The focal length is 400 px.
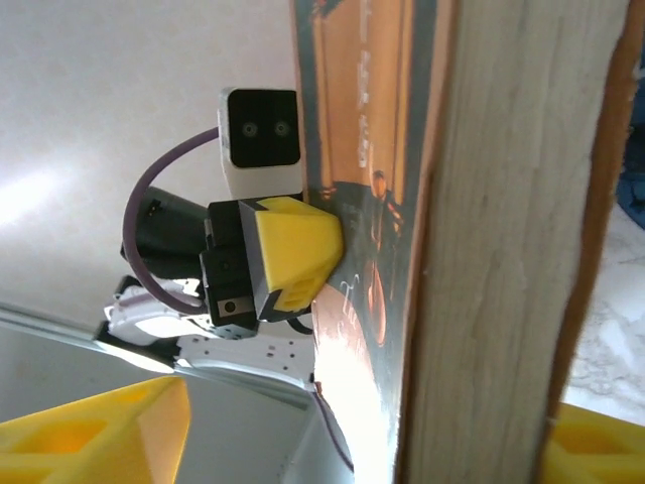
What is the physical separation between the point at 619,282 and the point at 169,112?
0.699 m

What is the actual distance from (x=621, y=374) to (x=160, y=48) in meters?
0.763

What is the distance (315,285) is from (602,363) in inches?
11.56

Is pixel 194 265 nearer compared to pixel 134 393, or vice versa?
pixel 134 393

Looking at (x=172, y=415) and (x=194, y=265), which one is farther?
(x=194, y=265)

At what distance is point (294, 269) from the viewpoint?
15.7 cm

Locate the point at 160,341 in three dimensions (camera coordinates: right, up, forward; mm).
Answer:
(-203, -121, 497)

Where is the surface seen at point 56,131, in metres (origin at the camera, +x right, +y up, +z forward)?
(-0.473, 0.203, 0.700)

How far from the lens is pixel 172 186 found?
2.449 feet

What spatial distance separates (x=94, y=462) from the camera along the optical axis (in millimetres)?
58

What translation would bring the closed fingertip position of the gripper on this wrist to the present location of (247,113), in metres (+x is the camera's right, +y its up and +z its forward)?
(-0.040, 0.105, 0.115)

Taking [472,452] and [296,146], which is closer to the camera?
[472,452]

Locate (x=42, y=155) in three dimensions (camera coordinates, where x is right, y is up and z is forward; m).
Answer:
(-0.508, 0.163, 0.713)

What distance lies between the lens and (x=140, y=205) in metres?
0.263

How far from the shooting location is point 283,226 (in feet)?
0.526

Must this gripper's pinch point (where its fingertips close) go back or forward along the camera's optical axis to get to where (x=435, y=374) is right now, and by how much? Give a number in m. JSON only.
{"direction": "back", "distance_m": 0.034}

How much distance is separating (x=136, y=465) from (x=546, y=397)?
6.9 cm

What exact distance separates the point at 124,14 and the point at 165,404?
2.482 ft

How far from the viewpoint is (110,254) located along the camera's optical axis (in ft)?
2.585

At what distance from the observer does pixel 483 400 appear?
58mm

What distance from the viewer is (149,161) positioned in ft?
2.404

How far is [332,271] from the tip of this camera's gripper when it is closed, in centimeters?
7.2

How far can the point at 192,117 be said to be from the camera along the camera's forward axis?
2.343 feet

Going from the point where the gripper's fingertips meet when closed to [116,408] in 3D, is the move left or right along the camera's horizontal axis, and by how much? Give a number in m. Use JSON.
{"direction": "left", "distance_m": 0.039}

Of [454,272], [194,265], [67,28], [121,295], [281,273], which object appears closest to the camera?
[454,272]

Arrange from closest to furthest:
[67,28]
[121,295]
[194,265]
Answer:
[194,265], [121,295], [67,28]

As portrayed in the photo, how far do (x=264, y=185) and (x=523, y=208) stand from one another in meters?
0.184
